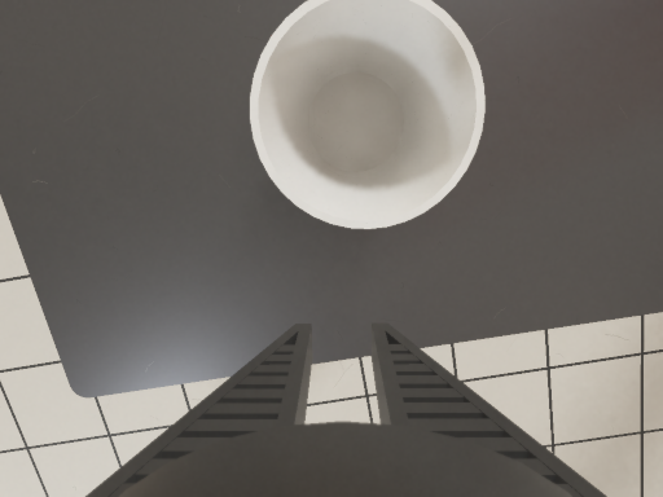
Prompt: Checking: how far is the cup at <367, 109> from my camera right now?
Options: 12.4 centimeters | 22.9 centimeters
Response: 22.9 centimeters

Prompt: Estimate the camera's range to the spot at <607, 315>.
Options: 15.6 centimeters | 5.5 centimeters | 26.2 centimeters | 9.3 centimeters
Response: 26.2 centimeters

Prompt: Which is the far one, the spot at <258, 240> or the spot at <426, 79>?
Options: the spot at <258, 240> | the spot at <426, 79>
Response: the spot at <258, 240>

Prompt: Now find how far the spot at <426, 79> is from the spot at <245, 152>.
Options: 7.5 centimeters | 10.8 centimeters
Response: 10.8 centimeters

Prompt: Need depth of the spot at <475, 249> from the camera.
Options: 15.2 centimeters | 25.2 centimeters | 42.0 centimeters
Response: 25.2 centimeters

Prompt: Tell me the distance from the viewpoint to the spot at <178, 281>.
Options: 25.9 centimeters | 14.1 centimeters
Response: 25.9 centimeters

